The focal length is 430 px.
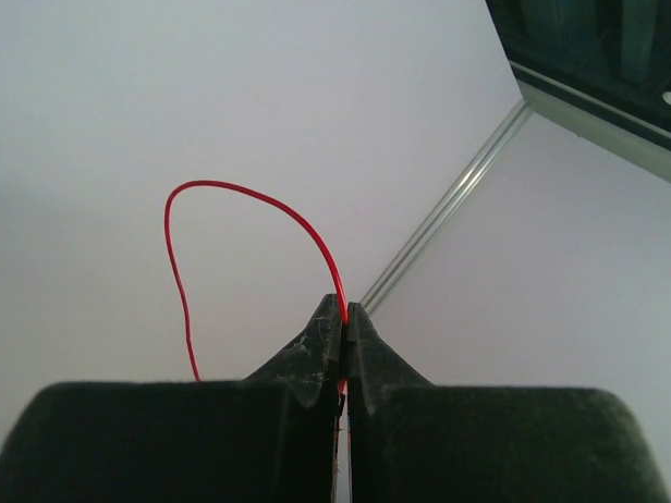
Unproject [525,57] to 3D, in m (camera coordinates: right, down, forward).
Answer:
(1.482, -1.516, 3.264)

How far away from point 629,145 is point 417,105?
3.12 meters

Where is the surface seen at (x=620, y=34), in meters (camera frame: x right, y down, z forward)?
(1.917, -1.463, 2.798)

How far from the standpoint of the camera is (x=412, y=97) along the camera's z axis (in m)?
0.69

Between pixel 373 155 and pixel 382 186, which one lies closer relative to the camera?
pixel 373 155

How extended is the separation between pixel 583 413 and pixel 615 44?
12.268ft

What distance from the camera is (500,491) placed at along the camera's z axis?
2.9 centimetres

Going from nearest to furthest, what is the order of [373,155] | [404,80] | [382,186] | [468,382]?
[404,80] < [373,155] < [382,186] < [468,382]

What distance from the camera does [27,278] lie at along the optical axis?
470mm

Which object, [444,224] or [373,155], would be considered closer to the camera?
[373,155]

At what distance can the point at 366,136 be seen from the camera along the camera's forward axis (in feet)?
2.22

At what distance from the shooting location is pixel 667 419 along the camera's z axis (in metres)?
0.69

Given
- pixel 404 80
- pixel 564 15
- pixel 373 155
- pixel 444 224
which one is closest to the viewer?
pixel 404 80

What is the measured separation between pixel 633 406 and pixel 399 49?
0.71m

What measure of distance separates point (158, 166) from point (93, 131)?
0.255 feet

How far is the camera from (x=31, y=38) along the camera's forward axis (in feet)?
1.14

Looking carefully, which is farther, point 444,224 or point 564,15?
point 564,15

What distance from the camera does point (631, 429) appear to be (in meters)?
0.03

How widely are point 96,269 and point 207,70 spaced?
0.889ft

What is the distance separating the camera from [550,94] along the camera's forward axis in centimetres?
333.0

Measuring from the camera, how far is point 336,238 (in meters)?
0.80

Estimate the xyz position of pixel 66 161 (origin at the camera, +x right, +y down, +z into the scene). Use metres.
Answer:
(-0.265, -0.089, 0.422)
